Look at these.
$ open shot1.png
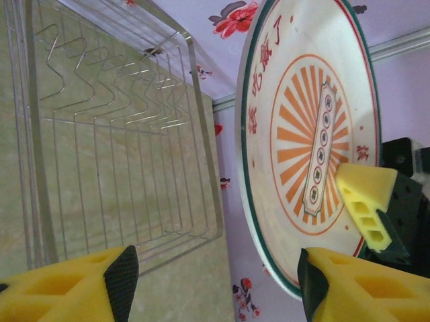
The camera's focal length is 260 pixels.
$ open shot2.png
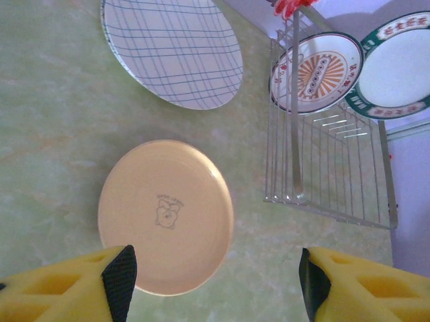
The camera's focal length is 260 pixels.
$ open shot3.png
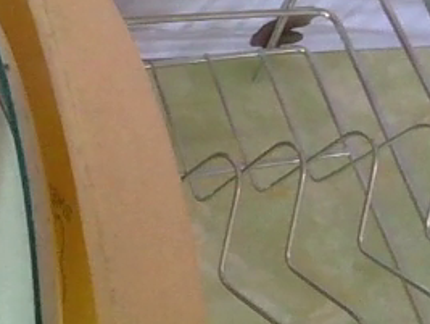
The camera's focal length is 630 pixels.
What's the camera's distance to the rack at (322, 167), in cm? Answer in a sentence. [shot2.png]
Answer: From the lens, the rack at (322, 167) is about 62.5 centimeters away.
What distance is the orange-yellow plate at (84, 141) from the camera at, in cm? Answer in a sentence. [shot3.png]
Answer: The orange-yellow plate at (84, 141) has a depth from the camera of 7.7 centimeters.
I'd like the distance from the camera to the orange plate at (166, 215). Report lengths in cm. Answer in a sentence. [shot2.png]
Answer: Looking through the camera, the orange plate at (166, 215) is about 37.2 centimeters away.
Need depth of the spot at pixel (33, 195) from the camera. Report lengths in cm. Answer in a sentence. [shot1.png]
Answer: The z-distance from the camera to the spot at pixel (33, 195) is 32.6 centimeters.
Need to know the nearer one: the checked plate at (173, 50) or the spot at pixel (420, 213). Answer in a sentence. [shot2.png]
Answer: Between the spot at pixel (420, 213) and the checked plate at (173, 50), the nearer to the camera turns out to be the checked plate at (173, 50).
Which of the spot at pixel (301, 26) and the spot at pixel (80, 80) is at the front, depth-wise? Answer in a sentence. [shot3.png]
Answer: Between the spot at pixel (301, 26) and the spot at pixel (80, 80), the one that comes first in depth is the spot at pixel (80, 80).
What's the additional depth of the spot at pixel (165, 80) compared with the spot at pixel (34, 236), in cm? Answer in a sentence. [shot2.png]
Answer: The extra depth of the spot at pixel (165, 80) over the spot at pixel (34, 236) is 12.4 centimeters.
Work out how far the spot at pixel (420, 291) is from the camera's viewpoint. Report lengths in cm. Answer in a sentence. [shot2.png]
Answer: The spot at pixel (420, 291) has a depth from the camera of 6.1 centimeters.
